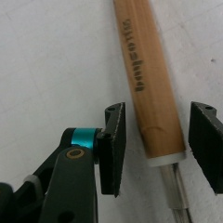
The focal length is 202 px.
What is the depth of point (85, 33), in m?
0.123
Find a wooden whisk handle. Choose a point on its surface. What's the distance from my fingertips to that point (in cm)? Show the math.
Where the fingertips would meet: pixel (153, 126), depth ≈ 11.2 cm
Wooden whisk handle: pixel (150, 79), depth ≈ 10.3 cm
Forward = object depth − fingertip depth = 10.3 − 11.2 = -0.9 cm
Right of the fingertips ≈ -0.2 cm
Down from the fingertips ≈ -2.5 cm
Straight-line distance = √(forward² + right² + down²) = √((-0.9)² + (-0.2)² + (-2.5)²) = 2.7 cm
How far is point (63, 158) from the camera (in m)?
0.064
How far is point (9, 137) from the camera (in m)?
0.120
